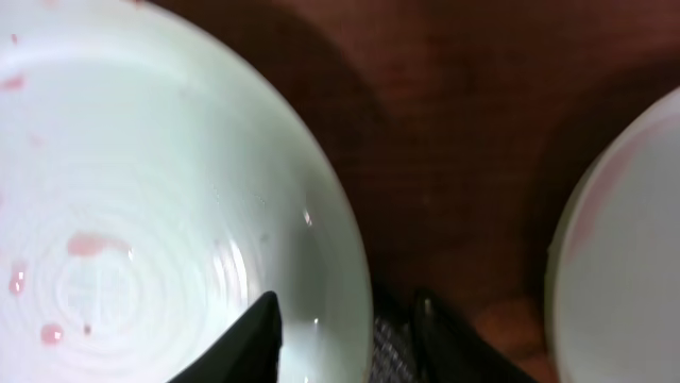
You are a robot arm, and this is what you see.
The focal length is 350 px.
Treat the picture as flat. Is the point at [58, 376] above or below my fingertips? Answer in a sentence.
The point at [58, 376] appears below the fingertips in the picture.
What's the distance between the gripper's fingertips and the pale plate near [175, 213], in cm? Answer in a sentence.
The distance separating the pale plate near [175, 213] from the fingertips is 6.2 centimeters.
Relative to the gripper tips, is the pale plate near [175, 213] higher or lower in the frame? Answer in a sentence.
The pale plate near [175, 213] is higher in the frame.
